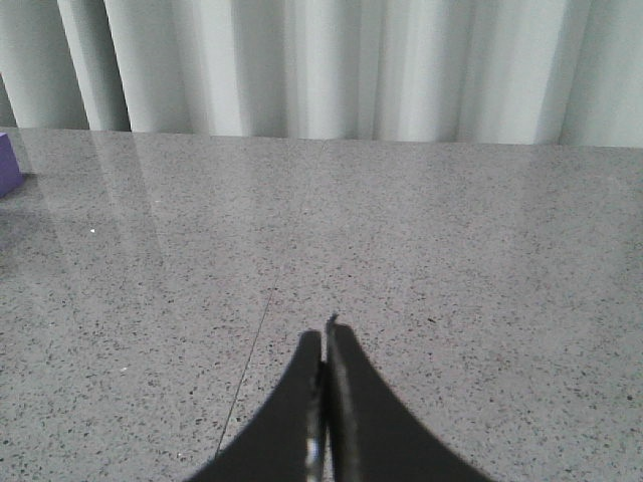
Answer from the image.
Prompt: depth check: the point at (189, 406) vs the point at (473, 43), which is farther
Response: point at (473, 43)

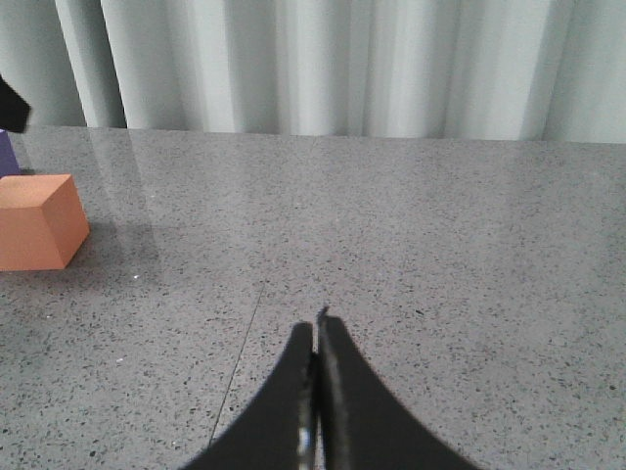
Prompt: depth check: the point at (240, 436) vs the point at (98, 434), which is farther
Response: point at (98, 434)

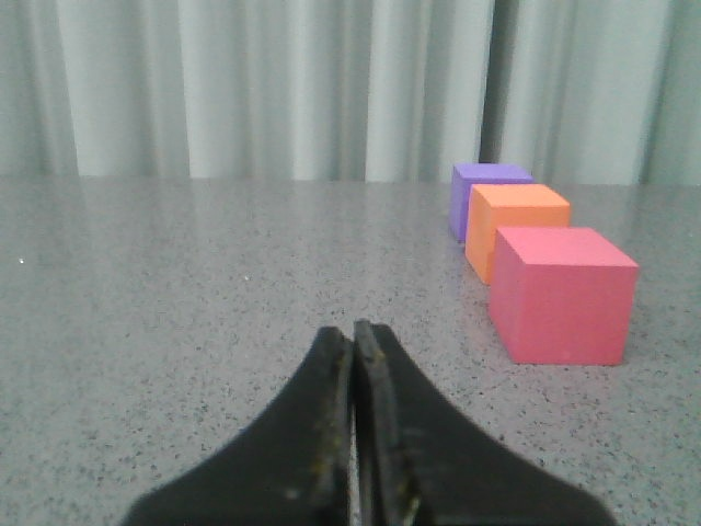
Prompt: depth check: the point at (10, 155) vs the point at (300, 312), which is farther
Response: point at (10, 155)

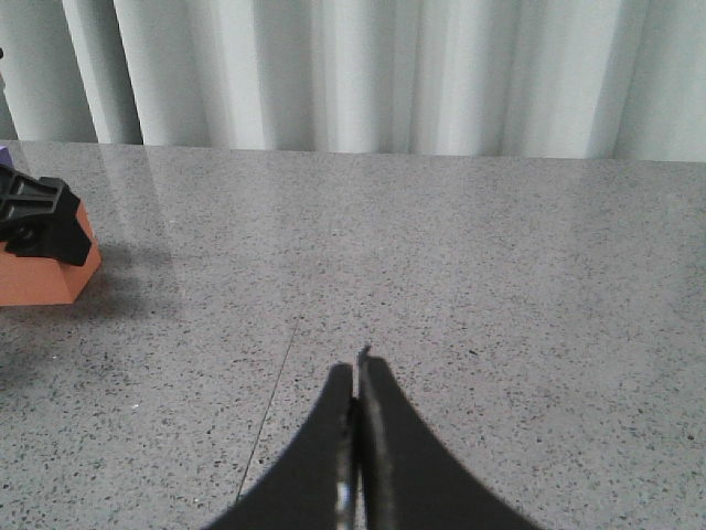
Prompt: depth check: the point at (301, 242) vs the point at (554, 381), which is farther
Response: point at (301, 242)

